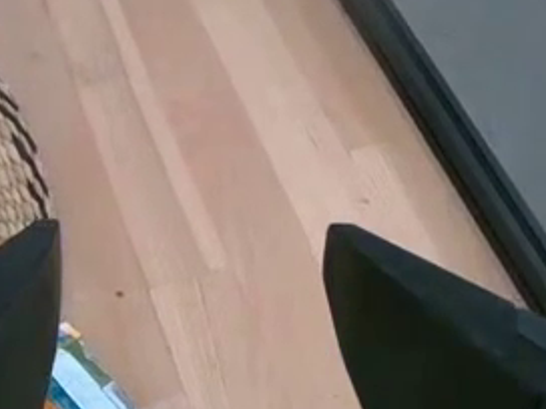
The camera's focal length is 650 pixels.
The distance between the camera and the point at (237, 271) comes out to 13.9 inches.
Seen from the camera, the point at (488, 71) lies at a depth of 66.2 inches.
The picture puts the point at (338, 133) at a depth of 16.1 inches.
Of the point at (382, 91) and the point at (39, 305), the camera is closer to the point at (39, 305).
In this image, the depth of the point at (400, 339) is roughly 3.5 inches.
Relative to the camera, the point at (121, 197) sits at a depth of 13.8 inches.
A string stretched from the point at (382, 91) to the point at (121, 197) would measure 7.3 inches.
